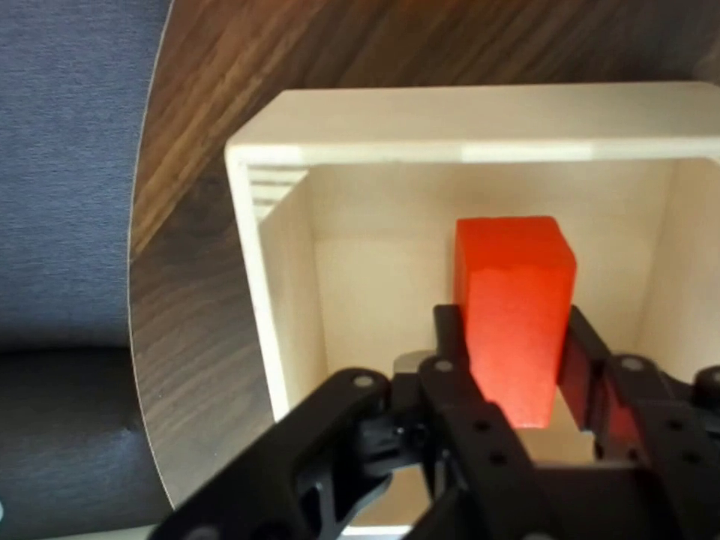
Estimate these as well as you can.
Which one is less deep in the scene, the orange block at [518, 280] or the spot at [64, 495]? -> the orange block at [518, 280]
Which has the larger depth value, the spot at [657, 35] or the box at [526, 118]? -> the spot at [657, 35]
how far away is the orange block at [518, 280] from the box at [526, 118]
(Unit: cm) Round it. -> about 4cm
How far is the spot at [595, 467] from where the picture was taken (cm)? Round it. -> about 9cm
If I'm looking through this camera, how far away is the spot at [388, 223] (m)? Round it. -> about 0.19m
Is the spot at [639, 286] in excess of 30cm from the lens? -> no
